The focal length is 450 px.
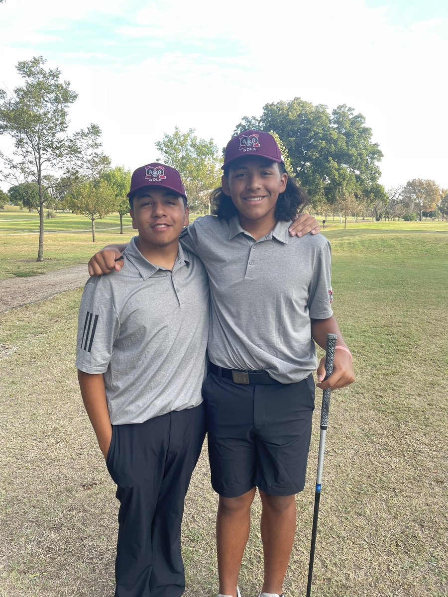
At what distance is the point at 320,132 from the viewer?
37438 mm

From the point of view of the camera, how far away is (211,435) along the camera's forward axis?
2330 mm

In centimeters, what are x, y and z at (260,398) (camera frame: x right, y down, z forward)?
(18, 50, 224)

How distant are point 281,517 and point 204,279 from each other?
1316 mm

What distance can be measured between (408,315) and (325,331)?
326 inches

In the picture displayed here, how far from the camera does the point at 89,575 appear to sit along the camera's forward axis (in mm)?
2707

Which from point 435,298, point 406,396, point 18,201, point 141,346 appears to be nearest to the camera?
point 141,346

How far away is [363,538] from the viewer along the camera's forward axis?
2994 mm

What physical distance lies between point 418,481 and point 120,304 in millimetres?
2995

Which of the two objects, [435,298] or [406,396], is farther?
[435,298]

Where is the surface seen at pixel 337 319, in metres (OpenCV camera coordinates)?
(2.36, 0.43, 9.31)

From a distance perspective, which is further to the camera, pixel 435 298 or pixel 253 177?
pixel 435 298

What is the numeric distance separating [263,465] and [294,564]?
37.9 inches

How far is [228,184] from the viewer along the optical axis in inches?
93.4

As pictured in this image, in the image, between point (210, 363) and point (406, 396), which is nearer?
point (210, 363)

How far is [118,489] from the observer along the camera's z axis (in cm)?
220

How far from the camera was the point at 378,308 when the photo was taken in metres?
10.6

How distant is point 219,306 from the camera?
230cm

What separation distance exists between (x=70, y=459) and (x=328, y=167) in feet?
117

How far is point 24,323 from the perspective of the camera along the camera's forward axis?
342 inches

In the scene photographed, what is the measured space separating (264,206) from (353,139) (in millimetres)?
40408

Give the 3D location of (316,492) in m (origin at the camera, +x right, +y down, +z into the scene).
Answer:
(0.51, 1.06, 2.46)

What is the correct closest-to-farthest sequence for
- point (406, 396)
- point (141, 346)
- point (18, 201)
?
point (141, 346), point (406, 396), point (18, 201)
